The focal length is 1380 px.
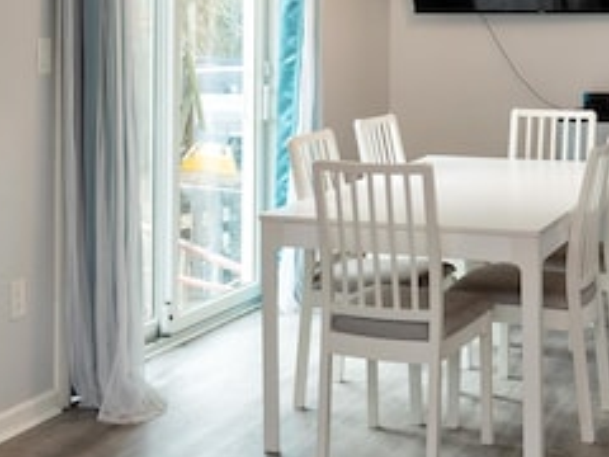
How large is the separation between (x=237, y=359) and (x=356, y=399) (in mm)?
744

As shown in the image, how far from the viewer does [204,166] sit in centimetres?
614

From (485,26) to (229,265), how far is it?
7.69 ft

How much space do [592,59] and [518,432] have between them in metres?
3.62

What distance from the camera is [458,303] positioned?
4345mm

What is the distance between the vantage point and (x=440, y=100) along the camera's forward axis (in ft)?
26.1

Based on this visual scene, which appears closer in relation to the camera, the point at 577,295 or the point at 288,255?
the point at 577,295

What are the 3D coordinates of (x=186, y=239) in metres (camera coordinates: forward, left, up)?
(5.98, 0.52, -0.05)

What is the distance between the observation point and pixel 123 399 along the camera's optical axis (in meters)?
4.71

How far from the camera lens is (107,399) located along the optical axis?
4.70 metres

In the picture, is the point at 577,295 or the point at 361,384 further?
the point at 361,384

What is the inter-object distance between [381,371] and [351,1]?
8.65ft

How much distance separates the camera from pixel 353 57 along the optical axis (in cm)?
745

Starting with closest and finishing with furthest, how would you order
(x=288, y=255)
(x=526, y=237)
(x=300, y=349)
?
(x=526, y=237)
(x=300, y=349)
(x=288, y=255)

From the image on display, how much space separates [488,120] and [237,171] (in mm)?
1992

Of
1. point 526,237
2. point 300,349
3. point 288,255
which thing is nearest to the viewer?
point 526,237

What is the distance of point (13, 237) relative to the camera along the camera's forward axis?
178 inches

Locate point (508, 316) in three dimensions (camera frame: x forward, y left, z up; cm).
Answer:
(446, -66, -28)

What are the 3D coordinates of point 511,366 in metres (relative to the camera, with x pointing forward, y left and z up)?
(5.47, -0.81, -0.55)

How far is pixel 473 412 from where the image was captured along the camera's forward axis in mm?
4831

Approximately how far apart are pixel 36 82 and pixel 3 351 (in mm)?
906

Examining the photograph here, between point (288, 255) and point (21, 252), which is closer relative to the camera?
point (21, 252)

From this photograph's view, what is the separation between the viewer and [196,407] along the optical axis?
4.85 metres
